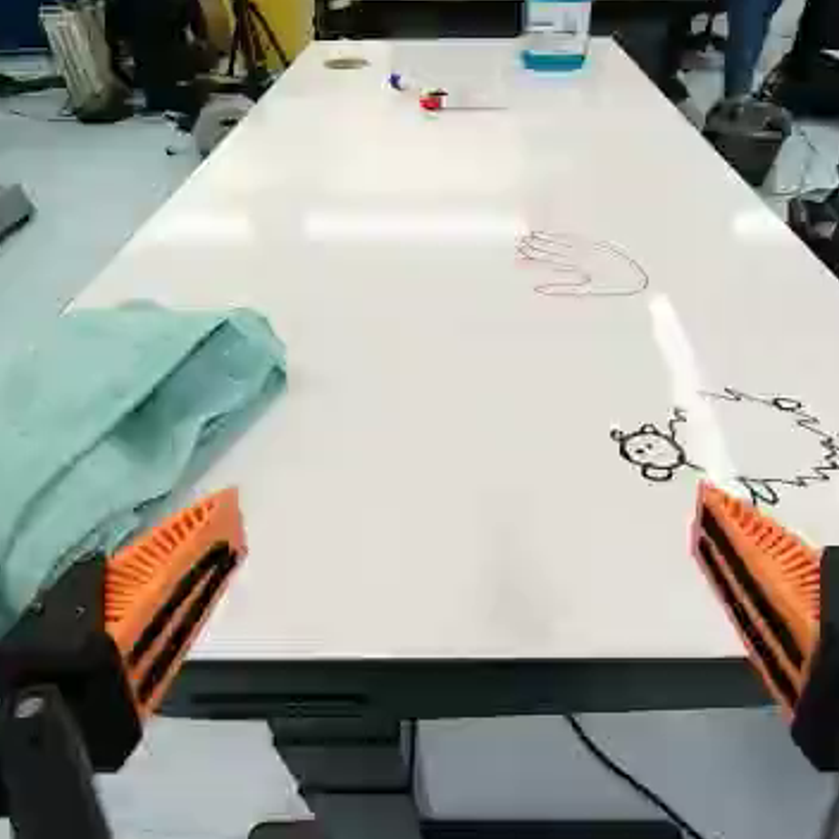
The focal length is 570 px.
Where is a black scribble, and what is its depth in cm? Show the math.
Location: (594, 265)
Edge pixels: (523, 261), (647, 272)
Size in the image = sqrt((647 - 523)^2 + (272 - 261)^2) = 124 px
Real size ≈ 10.0 cm
Distance from the camera = focal length * real size / size in the image = 570 * 10.0 / 124 = 46.0 cm
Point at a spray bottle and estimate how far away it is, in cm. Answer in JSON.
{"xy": [558, 3], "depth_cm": 88.7}
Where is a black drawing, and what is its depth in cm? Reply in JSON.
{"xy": [659, 451], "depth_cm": 31.2}
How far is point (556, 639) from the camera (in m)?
0.233
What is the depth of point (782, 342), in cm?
39.0
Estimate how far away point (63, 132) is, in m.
3.110
